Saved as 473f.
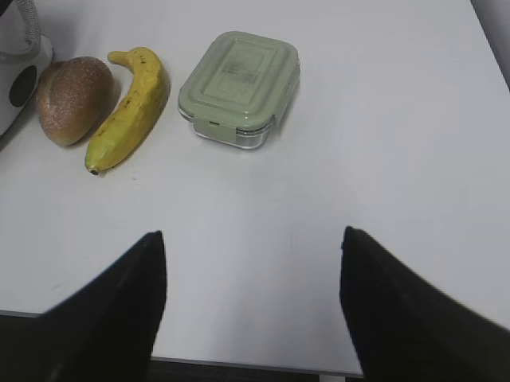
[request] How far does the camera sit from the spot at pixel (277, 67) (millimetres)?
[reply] 424 millimetres.
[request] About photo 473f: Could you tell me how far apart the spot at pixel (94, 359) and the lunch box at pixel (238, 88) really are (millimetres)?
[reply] 359 millimetres.
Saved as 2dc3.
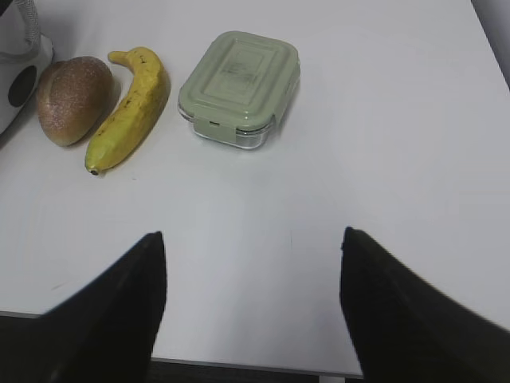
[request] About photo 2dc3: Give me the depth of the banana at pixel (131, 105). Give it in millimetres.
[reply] 420 millimetres.
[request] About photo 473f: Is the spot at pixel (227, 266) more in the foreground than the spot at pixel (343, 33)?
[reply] Yep.
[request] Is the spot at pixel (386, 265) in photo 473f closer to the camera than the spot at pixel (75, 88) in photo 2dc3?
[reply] Yep.
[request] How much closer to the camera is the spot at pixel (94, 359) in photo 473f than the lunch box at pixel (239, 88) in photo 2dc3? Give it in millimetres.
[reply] 336 millimetres.
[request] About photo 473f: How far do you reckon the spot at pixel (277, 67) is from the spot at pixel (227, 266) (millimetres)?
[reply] 217 millimetres.
